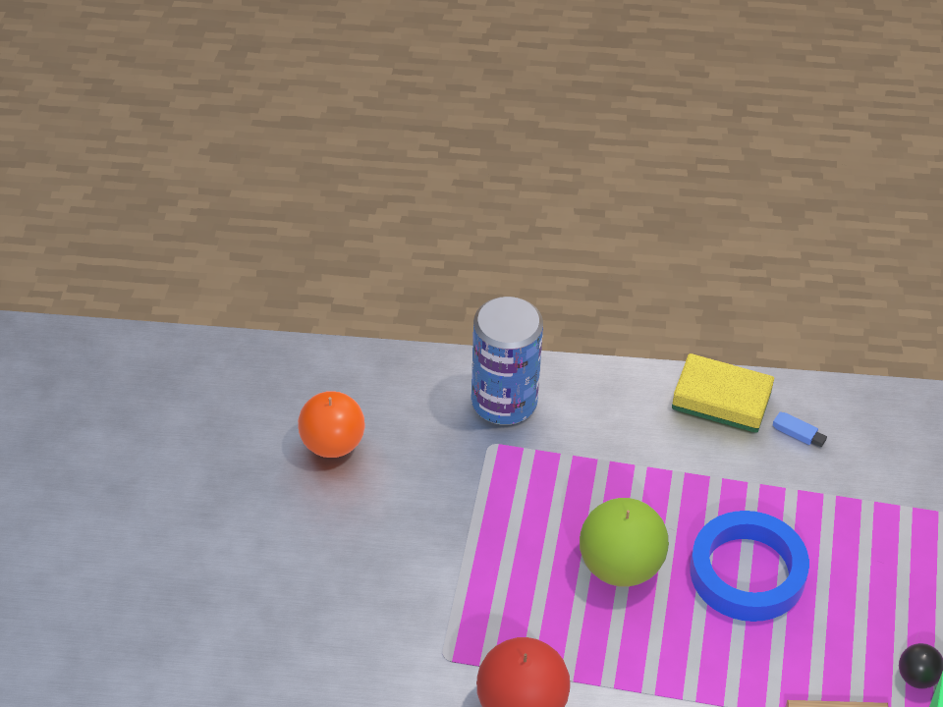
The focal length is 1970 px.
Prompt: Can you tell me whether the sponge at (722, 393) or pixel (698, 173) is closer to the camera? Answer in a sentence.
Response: It's the sponge at (722, 393).

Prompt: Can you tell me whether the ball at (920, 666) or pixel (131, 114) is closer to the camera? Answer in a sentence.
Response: It's the ball at (920, 666).

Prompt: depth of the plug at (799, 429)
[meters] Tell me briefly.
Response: About 1.93 meters.

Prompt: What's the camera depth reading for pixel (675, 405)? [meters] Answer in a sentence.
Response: The depth is 1.94 meters.

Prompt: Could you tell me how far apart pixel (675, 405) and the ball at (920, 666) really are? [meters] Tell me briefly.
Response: Around 0.37 meters.

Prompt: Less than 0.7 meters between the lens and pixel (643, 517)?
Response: No

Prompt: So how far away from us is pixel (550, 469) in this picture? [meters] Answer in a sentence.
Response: It's roughly 1.90 meters from the lens.

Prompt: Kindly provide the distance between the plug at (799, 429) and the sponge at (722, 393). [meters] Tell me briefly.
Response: Around 0.08 meters.

